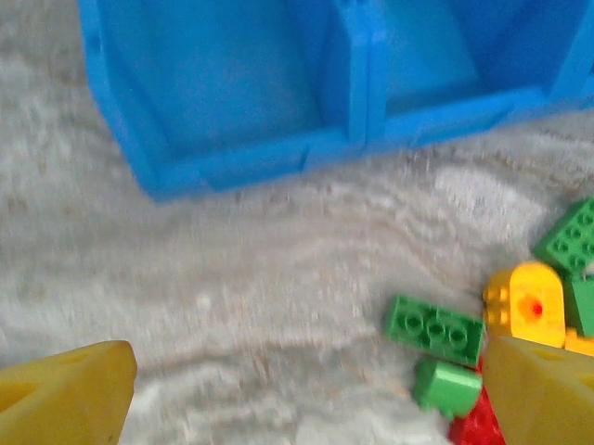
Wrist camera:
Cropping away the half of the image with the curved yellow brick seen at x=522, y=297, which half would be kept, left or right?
left
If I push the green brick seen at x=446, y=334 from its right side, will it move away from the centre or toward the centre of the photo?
toward the centre
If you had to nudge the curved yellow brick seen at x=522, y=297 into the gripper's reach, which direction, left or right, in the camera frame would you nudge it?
left
